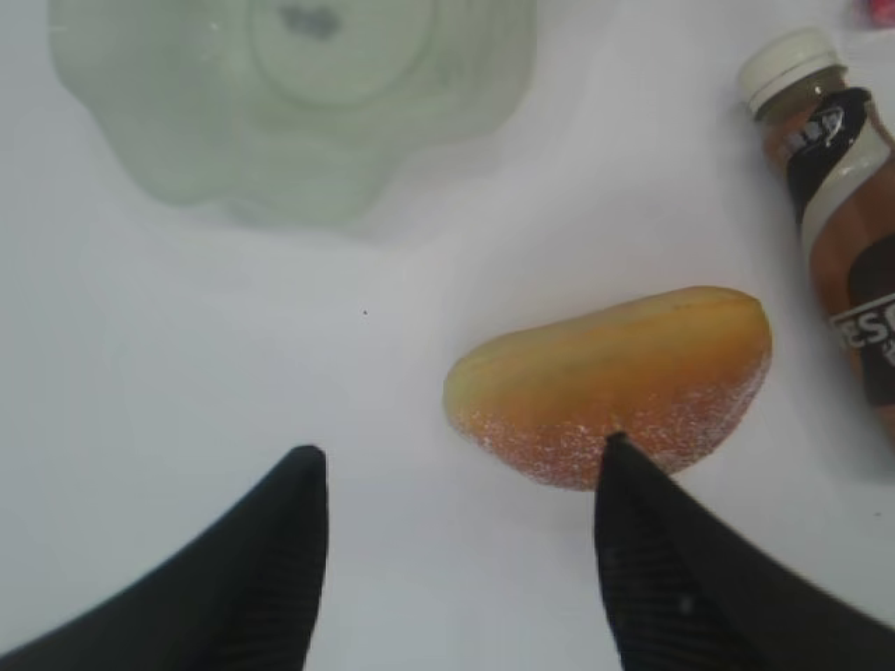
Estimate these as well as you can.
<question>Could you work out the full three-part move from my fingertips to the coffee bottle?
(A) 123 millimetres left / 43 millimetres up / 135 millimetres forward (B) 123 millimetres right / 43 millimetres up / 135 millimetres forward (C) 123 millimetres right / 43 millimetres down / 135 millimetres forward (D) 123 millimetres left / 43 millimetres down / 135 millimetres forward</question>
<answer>(B) 123 millimetres right / 43 millimetres up / 135 millimetres forward</answer>
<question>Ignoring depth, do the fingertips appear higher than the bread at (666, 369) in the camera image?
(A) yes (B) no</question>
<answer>(B) no</answer>
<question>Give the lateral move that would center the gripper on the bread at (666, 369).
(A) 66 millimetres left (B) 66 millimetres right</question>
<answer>(B) 66 millimetres right</answer>
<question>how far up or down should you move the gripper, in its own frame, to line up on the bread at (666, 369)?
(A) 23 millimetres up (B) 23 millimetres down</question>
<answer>(B) 23 millimetres down</answer>
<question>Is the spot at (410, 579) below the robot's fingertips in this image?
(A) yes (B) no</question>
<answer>(A) yes</answer>
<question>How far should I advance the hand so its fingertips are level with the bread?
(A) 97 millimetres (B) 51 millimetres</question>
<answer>(A) 97 millimetres</answer>
